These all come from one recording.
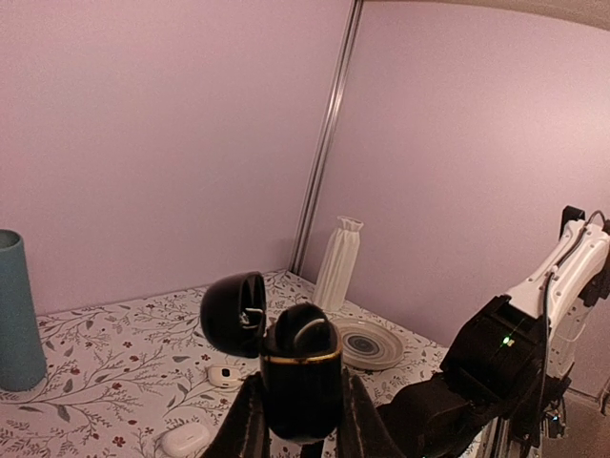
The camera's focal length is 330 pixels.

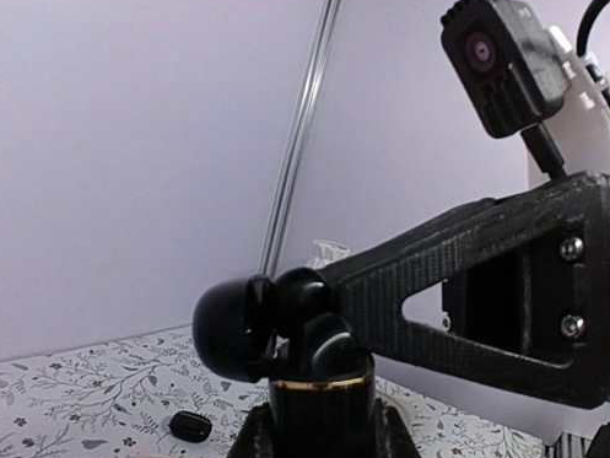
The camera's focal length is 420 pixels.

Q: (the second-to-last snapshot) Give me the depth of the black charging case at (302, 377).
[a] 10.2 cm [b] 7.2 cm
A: b
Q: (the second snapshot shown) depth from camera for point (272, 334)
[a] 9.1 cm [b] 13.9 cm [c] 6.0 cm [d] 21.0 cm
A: a
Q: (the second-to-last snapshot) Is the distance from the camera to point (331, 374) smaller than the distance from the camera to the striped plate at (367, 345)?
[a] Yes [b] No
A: a
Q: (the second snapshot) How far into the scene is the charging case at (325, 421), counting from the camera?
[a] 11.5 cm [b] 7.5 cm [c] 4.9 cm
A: b
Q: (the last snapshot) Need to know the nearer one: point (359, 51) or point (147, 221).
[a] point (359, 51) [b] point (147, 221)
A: b
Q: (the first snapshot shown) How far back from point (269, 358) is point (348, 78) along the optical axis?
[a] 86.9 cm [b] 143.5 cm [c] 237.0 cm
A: a
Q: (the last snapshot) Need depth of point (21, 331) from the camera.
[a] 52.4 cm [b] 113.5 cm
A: a
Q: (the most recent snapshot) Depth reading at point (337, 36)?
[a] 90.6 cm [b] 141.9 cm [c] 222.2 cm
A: a
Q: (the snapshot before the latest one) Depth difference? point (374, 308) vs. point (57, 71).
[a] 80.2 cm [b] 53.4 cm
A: b
